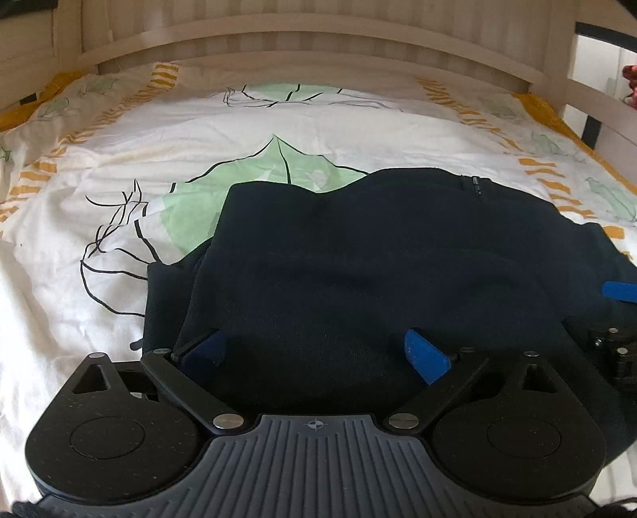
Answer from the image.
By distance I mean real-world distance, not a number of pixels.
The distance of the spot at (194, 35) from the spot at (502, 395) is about 111.9 cm.
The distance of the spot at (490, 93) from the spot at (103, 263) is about 115.0 cm.
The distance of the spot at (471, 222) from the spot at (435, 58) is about 99.0 cm.
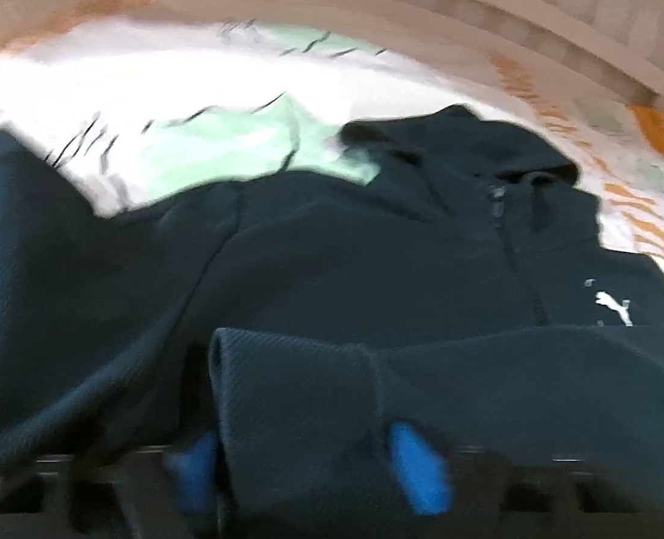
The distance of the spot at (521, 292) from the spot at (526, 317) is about 2.0 cm.
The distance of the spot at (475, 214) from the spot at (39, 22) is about 71.7 cm.
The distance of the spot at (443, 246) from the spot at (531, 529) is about 20.9 cm.
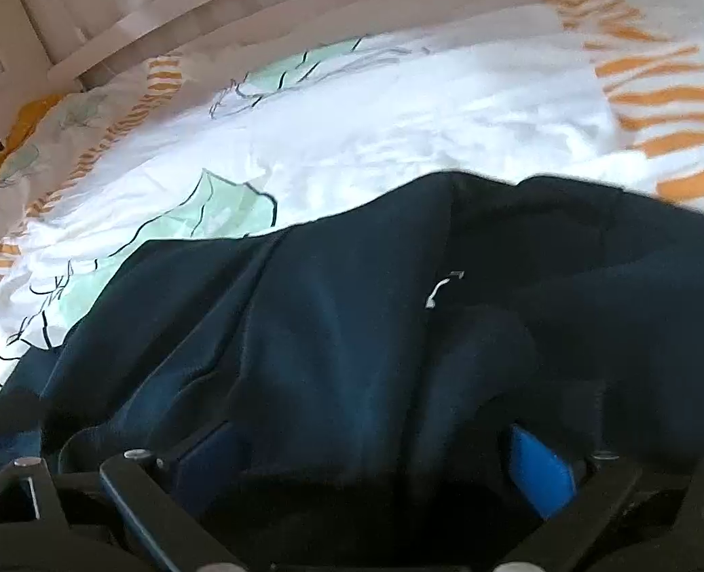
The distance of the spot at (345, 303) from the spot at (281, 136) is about 33.1 cm.
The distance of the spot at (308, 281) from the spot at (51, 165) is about 85.4 cm.
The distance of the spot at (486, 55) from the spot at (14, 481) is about 48.1 cm.
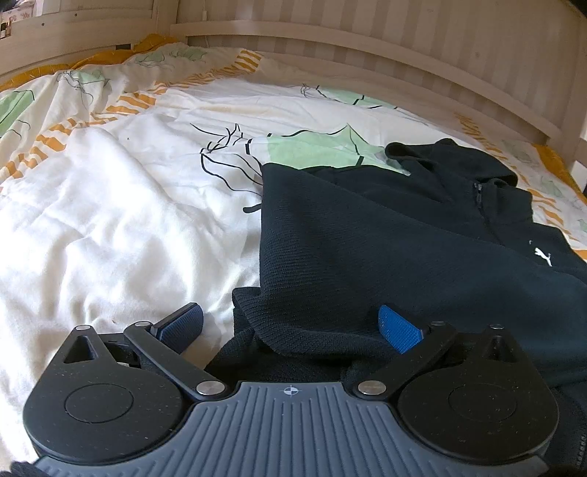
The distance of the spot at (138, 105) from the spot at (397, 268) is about 50.6 cm.
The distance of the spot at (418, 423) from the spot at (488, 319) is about 11.9 cm.
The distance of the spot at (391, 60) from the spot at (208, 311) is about 110.4 cm.
